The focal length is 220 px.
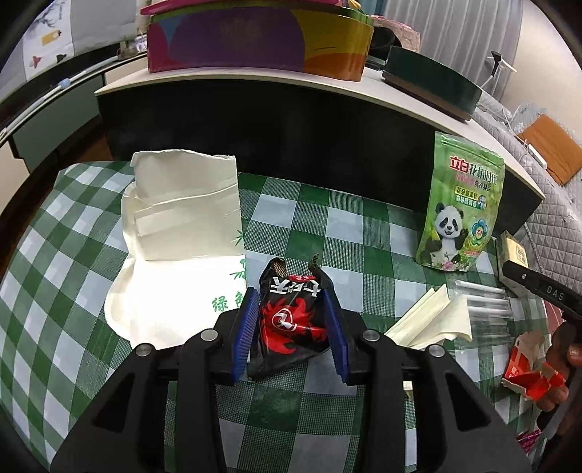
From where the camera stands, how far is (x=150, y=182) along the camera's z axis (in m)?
0.110

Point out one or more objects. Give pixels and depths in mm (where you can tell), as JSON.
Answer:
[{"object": "clear plastic sleeve", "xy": [480, 302]}, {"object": "cream bag", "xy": [182, 233], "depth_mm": 132}, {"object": "torn red carton", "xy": [527, 371]}, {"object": "green checked cloth", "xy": [327, 233], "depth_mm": 178}]

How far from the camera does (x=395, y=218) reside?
7.86 inches

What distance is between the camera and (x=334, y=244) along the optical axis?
17.3 cm

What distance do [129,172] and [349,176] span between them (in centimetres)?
23.8

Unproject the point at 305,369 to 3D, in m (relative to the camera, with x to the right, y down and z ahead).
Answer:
(0.008, 0.077, 0.115)

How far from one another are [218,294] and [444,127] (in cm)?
22.1

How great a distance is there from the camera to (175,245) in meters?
0.135

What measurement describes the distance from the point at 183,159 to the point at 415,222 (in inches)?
8.24

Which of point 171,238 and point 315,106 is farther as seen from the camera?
point 315,106

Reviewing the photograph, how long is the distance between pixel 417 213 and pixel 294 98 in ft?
0.547

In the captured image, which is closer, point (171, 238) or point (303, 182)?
point (171, 238)

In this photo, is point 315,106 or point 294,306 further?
point 315,106

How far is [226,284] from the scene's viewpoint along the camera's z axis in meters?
0.137

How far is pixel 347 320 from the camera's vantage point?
87 mm

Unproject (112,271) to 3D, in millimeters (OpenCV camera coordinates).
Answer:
(-136, 26, 129)

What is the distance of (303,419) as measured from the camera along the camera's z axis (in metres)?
0.095

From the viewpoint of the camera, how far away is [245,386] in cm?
10.4
